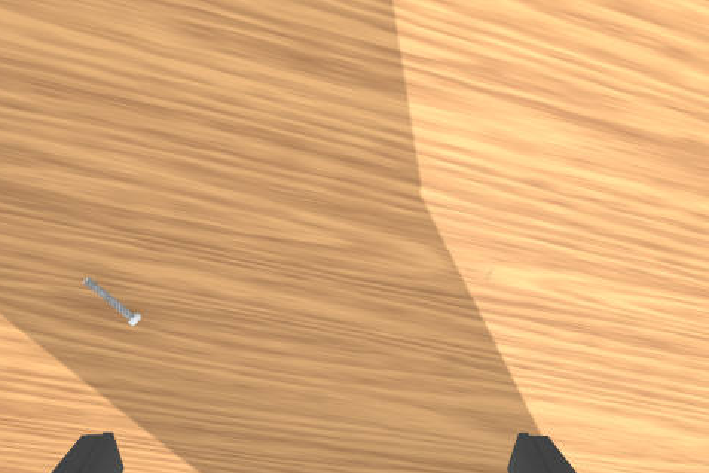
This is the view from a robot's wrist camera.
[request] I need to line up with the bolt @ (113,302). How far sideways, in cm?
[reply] It's 7.4 cm left.
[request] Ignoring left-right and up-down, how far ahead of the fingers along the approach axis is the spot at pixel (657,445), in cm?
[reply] About 7.2 cm, forward only.
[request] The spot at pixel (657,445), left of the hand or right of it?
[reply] Should be right.
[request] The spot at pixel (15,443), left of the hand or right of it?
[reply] left
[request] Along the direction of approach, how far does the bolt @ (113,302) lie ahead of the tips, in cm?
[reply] Estimated 6.7 cm.
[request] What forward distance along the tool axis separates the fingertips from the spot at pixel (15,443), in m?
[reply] It's 0.072 m.
